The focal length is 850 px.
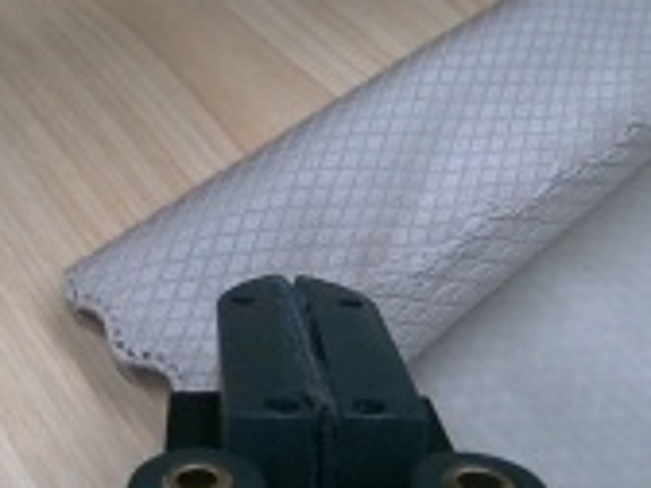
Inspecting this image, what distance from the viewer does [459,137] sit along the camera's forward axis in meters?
0.131

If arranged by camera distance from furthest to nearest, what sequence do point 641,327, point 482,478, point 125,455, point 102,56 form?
point 102,56 > point 641,327 > point 125,455 > point 482,478

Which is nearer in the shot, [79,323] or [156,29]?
[79,323]

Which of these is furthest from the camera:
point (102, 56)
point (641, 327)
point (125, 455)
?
point (102, 56)

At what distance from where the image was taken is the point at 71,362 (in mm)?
127

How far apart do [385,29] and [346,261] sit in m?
0.081

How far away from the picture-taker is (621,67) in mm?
147

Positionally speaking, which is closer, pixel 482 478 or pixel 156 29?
pixel 482 478

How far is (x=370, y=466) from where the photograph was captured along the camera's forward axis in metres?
0.075

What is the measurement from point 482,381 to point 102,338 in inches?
2.27

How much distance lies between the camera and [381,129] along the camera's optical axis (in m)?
0.128

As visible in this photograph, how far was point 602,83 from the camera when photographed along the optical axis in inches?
5.64

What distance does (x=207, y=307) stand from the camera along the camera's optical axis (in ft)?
0.354

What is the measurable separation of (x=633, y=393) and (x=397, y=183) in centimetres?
4.9

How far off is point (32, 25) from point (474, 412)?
12.2cm

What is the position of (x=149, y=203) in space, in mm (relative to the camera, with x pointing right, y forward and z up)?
(-31, 148, 7)

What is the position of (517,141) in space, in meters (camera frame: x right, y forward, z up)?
(0.028, 0.132, 0.015)

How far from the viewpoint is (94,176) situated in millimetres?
151

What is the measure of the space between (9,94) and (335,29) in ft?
0.221

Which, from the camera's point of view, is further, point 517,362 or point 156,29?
point 156,29

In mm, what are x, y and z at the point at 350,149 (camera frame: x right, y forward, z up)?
(3, 125, 13)

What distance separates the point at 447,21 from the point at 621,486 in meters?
0.102

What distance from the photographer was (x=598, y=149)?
0.443ft
